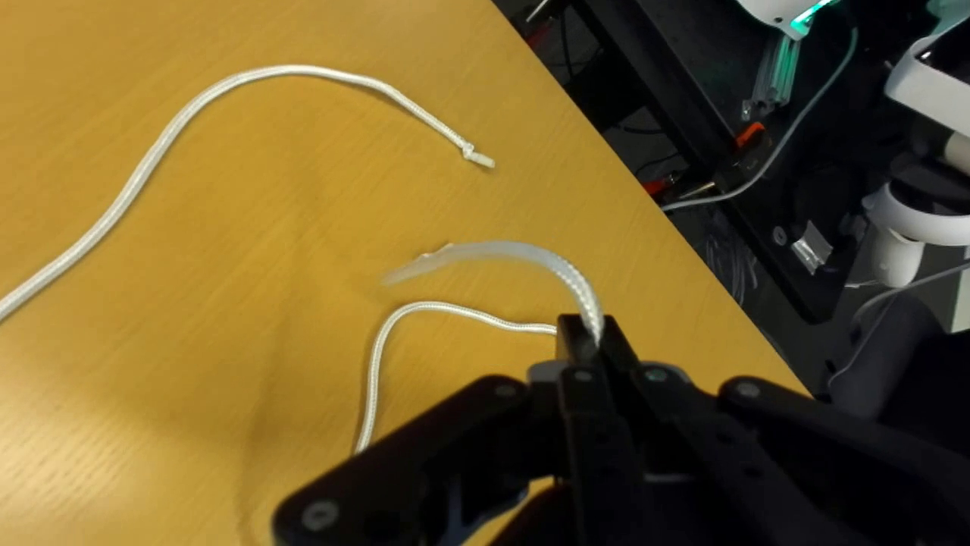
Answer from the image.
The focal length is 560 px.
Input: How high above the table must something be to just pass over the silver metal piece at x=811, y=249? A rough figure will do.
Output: about 3 cm
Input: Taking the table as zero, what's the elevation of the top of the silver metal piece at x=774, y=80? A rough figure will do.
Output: about 6 cm
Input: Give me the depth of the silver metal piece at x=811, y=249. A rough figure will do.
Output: about 56 cm
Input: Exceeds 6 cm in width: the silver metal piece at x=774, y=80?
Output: no
